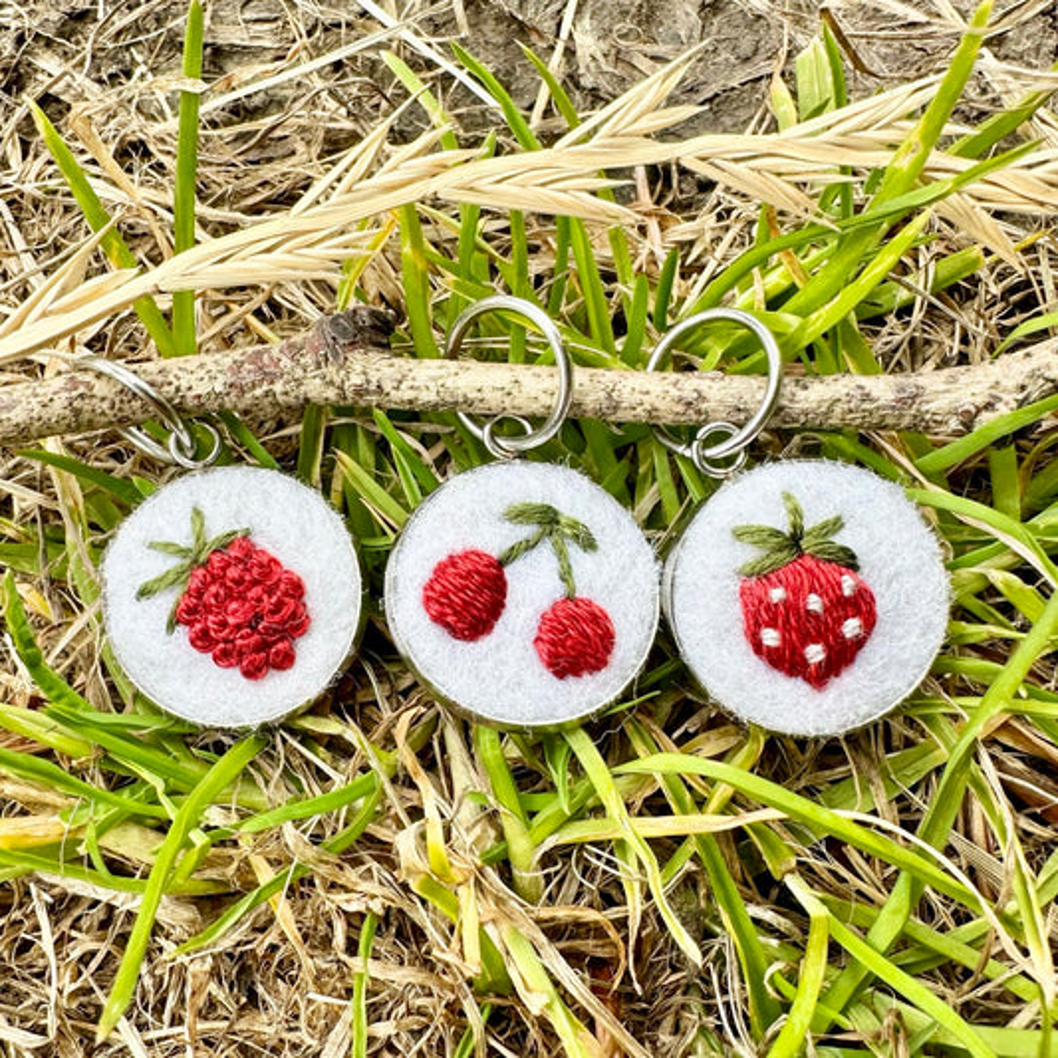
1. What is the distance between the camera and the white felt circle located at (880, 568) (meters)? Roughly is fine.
About 0.18 m.
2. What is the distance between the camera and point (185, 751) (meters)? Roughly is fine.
About 0.18 m.
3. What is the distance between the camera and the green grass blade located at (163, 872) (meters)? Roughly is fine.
About 0.17 m.
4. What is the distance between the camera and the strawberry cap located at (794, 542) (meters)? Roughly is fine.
About 0.18 m.
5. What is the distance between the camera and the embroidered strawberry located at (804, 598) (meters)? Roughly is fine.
About 0.17 m.
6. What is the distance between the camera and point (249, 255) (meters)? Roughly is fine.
About 0.17 m.
